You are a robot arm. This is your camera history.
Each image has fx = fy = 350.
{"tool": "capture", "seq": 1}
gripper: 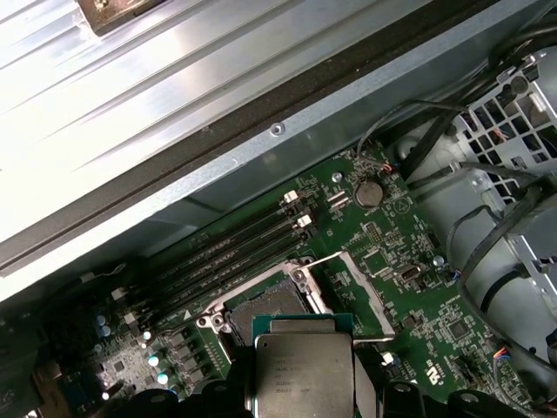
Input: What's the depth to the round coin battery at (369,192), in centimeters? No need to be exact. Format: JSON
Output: {"estimate_cm": 26}
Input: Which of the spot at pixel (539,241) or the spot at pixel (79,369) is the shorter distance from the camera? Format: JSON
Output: {"estimate": "spot at pixel (539,241)"}
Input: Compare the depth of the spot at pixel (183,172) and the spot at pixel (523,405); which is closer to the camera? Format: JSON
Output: {"estimate": "spot at pixel (183,172)"}
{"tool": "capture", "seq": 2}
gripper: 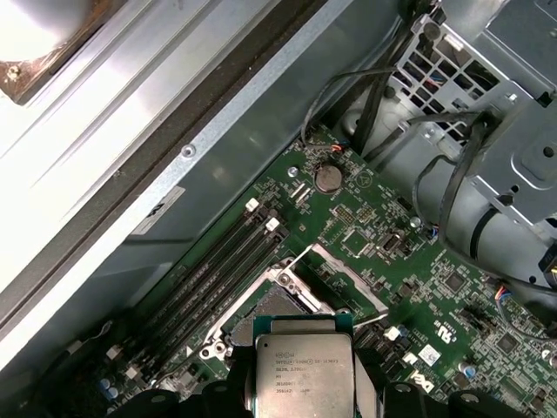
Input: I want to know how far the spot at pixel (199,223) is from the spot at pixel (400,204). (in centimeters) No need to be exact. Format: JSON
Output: {"estimate_cm": 15}
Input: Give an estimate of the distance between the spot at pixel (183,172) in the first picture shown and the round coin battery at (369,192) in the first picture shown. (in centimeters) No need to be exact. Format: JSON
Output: {"estimate_cm": 17}
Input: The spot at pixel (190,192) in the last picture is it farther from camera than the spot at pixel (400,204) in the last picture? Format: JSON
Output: {"estimate": false}
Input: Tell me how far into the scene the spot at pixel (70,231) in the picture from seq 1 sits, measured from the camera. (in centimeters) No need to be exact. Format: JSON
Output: {"estimate_cm": 12}
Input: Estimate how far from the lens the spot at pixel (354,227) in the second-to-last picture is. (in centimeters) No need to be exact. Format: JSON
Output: {"estimate_cm": 27}
